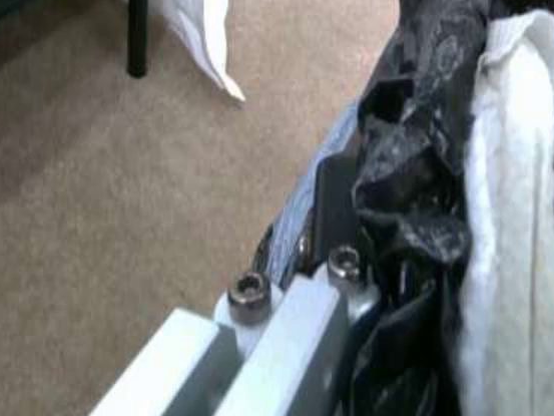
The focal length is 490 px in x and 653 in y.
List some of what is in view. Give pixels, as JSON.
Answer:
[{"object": "white cloth", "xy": [517, 192]}]

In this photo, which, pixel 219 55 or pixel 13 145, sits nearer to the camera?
pixel 13 145

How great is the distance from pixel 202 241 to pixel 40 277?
0.543ft

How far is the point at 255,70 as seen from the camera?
0.778 meters

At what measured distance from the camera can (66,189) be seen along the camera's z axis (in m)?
0.608

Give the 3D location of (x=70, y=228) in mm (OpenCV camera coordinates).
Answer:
(-222, 15, 585)

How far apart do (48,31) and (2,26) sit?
0.053 meters

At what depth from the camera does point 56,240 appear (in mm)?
575

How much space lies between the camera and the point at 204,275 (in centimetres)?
59.2

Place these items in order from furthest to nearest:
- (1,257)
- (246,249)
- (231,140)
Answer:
(231,140) → (246,249) → (1,257)

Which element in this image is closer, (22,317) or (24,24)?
(22,317)

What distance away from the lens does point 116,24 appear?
29.79 inches

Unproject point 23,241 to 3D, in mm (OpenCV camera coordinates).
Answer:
(-261, 24, 567)

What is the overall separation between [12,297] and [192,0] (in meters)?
0.327

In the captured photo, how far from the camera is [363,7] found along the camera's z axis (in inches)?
37.07

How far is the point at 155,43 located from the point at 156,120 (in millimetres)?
122

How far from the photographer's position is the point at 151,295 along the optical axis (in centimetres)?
56.7

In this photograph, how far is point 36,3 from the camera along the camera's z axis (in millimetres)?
739
